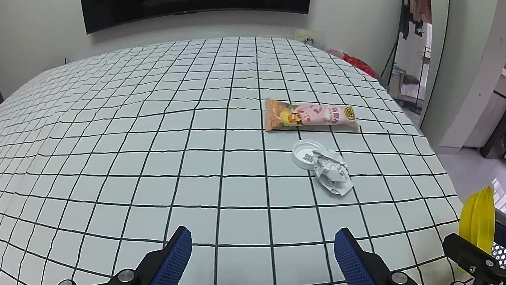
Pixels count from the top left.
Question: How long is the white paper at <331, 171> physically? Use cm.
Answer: The maximum extent of the white paper at <331, 171> is roughly 5.1 centimeters.

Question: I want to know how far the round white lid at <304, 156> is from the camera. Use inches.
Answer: From the viewpoint of this photo, the round white lid at <304, 156> is 10.2 inches away.

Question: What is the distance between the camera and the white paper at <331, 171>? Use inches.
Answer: Measured from the camera, the white paper at <331, 171> is 8.6 inches away.

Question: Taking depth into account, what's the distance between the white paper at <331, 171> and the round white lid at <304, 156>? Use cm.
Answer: In the real scene, the white paper at <331, 171> and the round white lid at <304, 156> are separated by 5.0 centimeters, point to point.

